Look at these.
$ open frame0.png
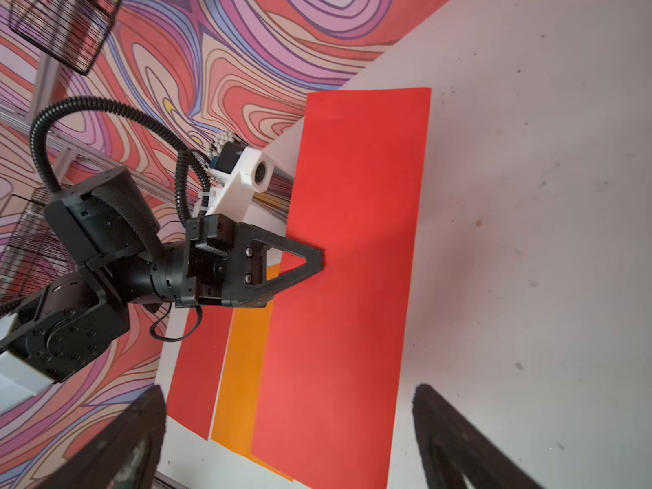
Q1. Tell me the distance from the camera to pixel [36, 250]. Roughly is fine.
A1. Along the camera's viewing axis, pixel [36, 250] is 562 millimetres out.

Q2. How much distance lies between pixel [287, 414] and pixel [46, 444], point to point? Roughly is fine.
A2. Between pixel [287, 414] and pixel [46, 444], the distance is 716 millimetres.

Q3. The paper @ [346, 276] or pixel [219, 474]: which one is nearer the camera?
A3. Checking the paper @ [346, 276] against pixel [219, 474], the one with less depth is the paper @ [346, 276].

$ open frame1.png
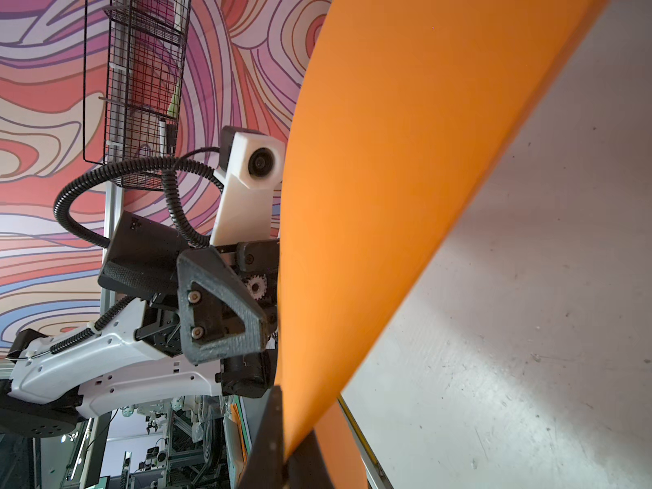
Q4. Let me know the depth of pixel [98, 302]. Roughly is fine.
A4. Relative to the camera, pixel [98, 302] sits at a depth of 595 millimetres.

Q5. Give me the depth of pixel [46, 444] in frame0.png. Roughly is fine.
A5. The camera is separated from pixel [46, 444] in frame0.png by 524 millimetres.

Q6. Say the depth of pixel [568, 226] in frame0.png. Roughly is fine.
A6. From the lens, pixel [568, 226] in frame0.png is about 288 millimetres away.

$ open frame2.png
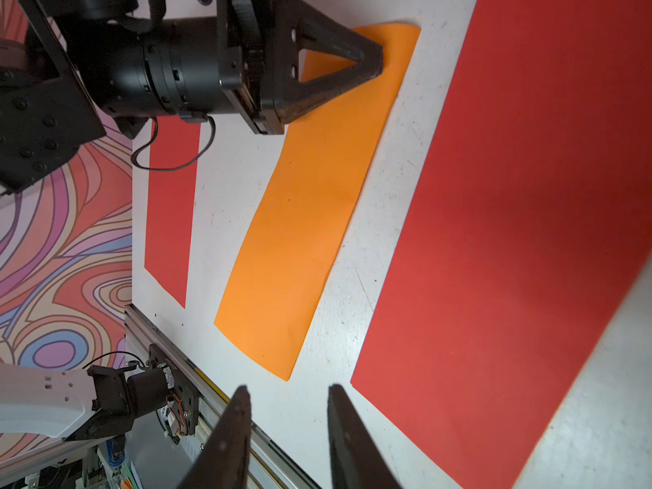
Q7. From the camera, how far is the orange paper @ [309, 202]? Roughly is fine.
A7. From where the picture was taken, the orange paper @ [309, 202] is about 260 millimetres away.

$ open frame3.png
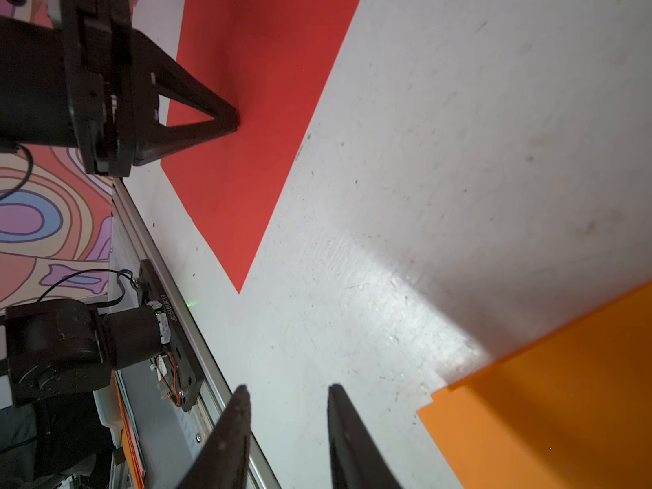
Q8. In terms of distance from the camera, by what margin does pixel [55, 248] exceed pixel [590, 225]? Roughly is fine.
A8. Relative to the camera, pixel [55, 248] is deeper than pixel [590, 225] by 366 millimetres.

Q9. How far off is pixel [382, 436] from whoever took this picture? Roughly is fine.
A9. From the viewpoint of this photo, pixel [382, 436] is 152 millimetres away.

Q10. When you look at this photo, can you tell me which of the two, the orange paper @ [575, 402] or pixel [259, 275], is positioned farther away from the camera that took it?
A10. Of the pair the orange paper @ [575, 402] and pixel [259, 275], the one farther out is pixel [259, 275].

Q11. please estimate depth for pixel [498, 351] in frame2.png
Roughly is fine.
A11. The camera depth at pixel [498, 351] in frame2.png is 173 millimetres.

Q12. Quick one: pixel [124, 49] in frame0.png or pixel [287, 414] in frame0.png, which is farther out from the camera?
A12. Of pixel [287, 414] in frame0.png and pixel [124, 49] in frame0.png, the camera is farther from pixel [124, 49] in frame0.png.

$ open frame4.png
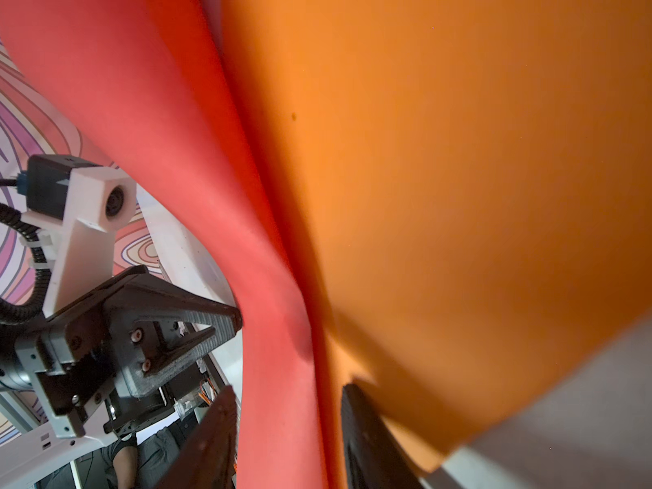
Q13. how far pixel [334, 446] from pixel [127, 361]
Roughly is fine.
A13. distance from pixel [334, 446] to pixel [127, 361] is roughly 141 millimetres

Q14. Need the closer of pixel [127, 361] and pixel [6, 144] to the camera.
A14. Between pixel [127, 361] and pixel [6, 144], the one closer to the camera is pixel [127, 361].

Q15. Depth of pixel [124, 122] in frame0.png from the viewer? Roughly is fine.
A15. Pixel [124, 122] in frame0.png lies at roughly 678 millimetres from the camera.

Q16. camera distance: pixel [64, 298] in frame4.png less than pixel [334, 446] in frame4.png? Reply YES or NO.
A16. NO

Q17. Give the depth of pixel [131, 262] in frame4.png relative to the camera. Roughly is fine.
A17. Measured from the camera, pixel [131, 262] in frame4.png is 609 millimetres away.

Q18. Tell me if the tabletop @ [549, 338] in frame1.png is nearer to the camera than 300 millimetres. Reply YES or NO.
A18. YES

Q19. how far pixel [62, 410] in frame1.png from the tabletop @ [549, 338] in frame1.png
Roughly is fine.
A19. The distance from pixel [62, 410] in frame1.png to the tabletop @ [549, 338] in frame1.png is 517 millimetres.

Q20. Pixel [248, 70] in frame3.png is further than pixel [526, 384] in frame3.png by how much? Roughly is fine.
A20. Relative to pixel [526, 384] in frame3.png, pixel [248, 70] in frame3.png is further back by 92 millimetres.

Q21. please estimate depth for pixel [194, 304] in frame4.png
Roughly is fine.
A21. The estimated depth of pixel [194, 304] in frame4.png from the camera is 177 millimetres.

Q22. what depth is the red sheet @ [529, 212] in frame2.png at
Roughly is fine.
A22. The estimated depth of the red sheet @ [529, 212] in frame2.png from the camera is 164 millimetres.

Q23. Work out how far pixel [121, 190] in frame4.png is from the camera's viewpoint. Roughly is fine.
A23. Along the camera's viewing axis, pixel [121, 190] in frame4.png is 163 millimetres out.

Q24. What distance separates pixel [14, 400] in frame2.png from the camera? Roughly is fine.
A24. From where the picture was taken, pixel [14, 400] in frame2.png is about 259 millimetres away.

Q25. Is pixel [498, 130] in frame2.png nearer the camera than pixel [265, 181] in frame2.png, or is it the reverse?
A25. When pixel [498, 130] in frame2.png and pixel [265, 181] in frame2.png are compared by distance to the camera, the closer is pixel [498, 130] in frame2.png.

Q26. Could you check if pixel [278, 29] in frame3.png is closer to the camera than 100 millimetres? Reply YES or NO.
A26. NO

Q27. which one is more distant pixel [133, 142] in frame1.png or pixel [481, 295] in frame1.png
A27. Between pixel [133, 142] in frame1.png and pixel [481, 295] in frame1.png, the one lying at greater depth is pixel [133, 142] in frame1.png.

